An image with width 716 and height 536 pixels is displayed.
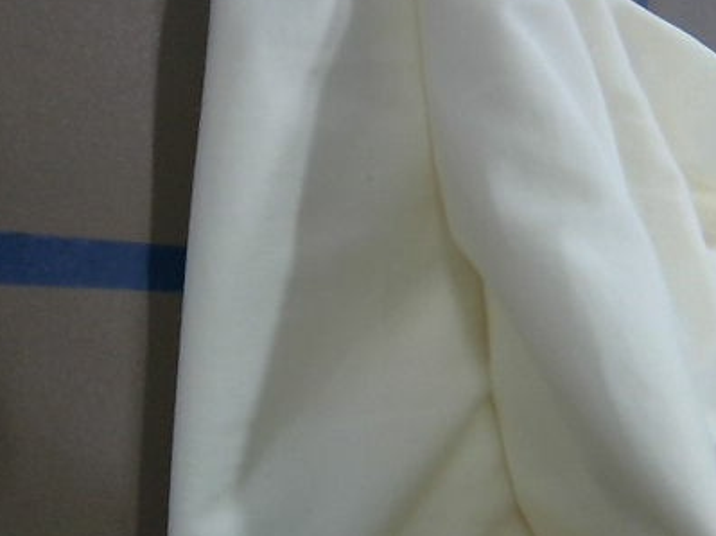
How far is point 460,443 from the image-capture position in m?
0.21

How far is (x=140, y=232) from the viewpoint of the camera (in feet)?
0.57

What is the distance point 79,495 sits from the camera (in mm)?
162

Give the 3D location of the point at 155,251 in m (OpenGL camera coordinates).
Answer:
(-0.042, 0.003, -0.175)

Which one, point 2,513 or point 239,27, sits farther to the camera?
point 239,27

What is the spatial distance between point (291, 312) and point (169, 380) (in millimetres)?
31

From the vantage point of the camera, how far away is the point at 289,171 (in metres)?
0.19

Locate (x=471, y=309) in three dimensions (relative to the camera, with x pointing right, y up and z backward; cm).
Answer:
(2.9, -1.1, -21.2)

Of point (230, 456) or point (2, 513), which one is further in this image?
point (230, 456)

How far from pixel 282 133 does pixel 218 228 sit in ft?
0.09

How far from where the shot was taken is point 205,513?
17.6 cm

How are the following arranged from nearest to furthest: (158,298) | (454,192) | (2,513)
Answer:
(2,513), (158,298), (454,192)

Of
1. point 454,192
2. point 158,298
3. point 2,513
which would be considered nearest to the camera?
point 2,513

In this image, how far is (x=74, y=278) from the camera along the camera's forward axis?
0.539ft

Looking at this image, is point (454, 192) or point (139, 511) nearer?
point (139, 511)

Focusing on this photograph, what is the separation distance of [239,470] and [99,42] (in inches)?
3.73

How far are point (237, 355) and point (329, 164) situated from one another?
50mm

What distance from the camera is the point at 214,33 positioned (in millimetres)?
187

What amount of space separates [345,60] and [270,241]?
0.161ft

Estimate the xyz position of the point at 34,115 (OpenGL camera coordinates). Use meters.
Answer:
(-0.063, 0.030, -0.162)

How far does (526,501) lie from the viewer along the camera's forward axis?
0.693 ft

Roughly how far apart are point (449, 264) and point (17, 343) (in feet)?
0.34

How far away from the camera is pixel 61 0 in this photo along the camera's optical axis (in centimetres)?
16.8
